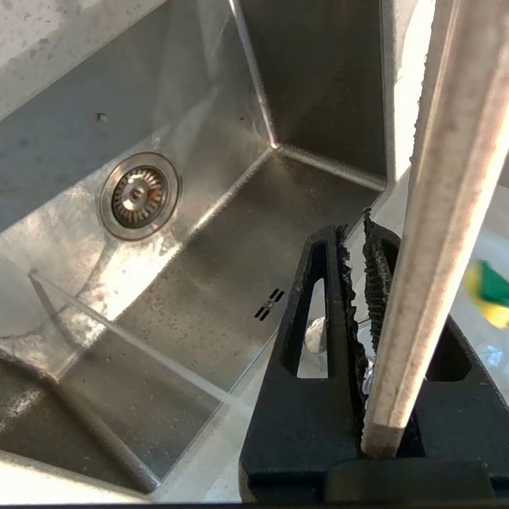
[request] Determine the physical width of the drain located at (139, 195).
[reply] From the image, the width of the drain located at (139, 195) is estimated at 114 mm.
